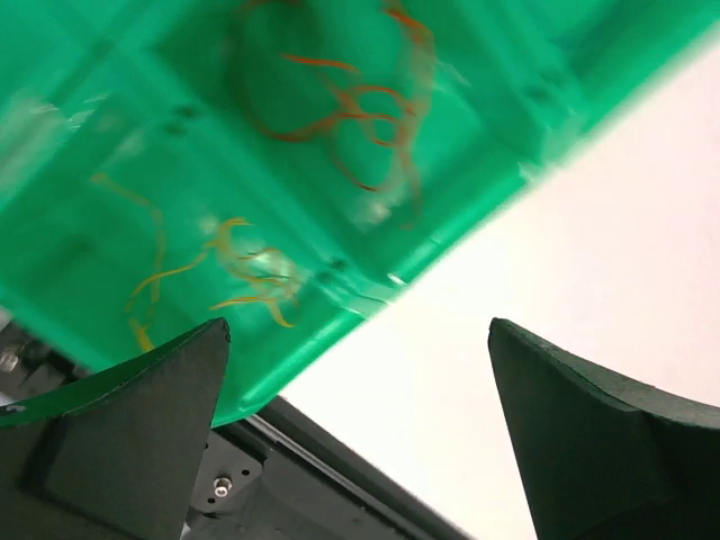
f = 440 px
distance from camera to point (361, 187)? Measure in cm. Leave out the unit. 26.2
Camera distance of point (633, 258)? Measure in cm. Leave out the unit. 30.4
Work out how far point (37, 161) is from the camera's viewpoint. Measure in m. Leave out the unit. 0.173
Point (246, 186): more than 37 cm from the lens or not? no
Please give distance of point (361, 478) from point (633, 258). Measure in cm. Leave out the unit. 26.8
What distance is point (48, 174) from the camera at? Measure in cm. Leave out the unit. 21.5
